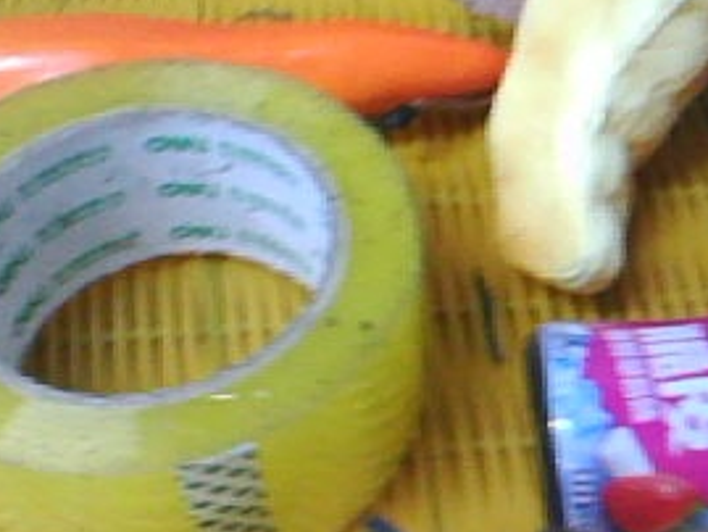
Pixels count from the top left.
What's the depth to the point at [169, 167]?
Answer: 11.9 inches
What's the depth to the point at [577, 27]?
Answer: 12.2 inches
What's the depth to the point at [311, 111]?
Answer: 11.3 inches
